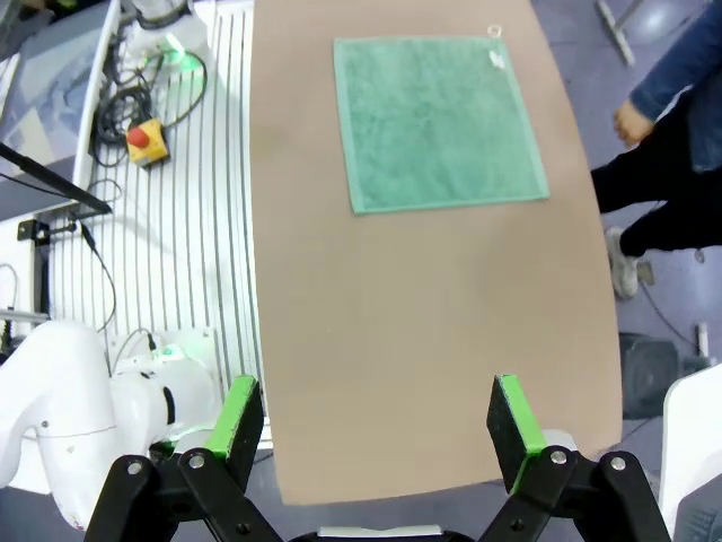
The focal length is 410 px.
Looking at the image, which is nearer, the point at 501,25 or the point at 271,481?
the point at 501,25

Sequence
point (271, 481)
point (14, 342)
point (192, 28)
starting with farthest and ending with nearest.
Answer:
1. point (271, 481)
2. point (192, 28)
3. point (14, 342)

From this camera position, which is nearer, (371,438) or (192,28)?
(371,438)

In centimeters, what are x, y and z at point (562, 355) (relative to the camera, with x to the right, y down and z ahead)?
(32.7, 12.4, 61.3)

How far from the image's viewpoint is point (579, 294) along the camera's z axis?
0.63 metres

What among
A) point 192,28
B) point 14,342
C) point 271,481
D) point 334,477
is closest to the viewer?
point 334,477

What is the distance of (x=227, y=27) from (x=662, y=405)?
1.71 m

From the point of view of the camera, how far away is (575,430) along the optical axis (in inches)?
23.57

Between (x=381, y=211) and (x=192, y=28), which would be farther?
(x=192, y=28)

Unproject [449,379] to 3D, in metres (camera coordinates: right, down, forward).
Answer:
(0.131, 0.152, 0.602)

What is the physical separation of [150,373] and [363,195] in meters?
0.43

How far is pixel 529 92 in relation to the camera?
0.67m

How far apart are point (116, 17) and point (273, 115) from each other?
2.209ft

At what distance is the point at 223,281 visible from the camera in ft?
2.46

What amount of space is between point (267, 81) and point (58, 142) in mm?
530

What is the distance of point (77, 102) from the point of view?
2.373 ft

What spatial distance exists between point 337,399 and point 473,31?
2.375 ft

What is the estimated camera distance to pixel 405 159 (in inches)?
25.35

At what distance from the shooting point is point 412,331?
610mm

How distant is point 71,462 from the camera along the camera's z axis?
0.31 m

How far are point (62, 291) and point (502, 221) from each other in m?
0.90

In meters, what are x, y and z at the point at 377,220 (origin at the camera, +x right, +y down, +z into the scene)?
(0.021, -0.091, 0.630)

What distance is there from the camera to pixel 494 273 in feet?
2.05
